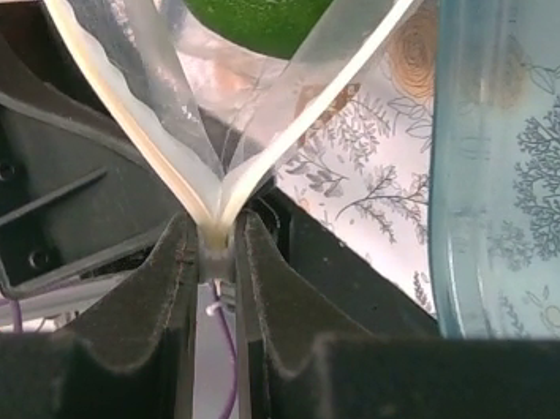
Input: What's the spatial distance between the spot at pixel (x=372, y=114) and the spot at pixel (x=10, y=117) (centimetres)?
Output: 17.7 centimetres
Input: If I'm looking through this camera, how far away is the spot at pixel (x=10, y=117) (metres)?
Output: 0.184 metres
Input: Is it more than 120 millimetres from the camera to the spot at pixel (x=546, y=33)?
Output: Yes
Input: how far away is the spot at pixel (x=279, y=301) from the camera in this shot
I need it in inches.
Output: 3.6 inches
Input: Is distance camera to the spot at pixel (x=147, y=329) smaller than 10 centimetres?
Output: Yes
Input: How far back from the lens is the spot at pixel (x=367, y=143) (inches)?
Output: 12.3 inches
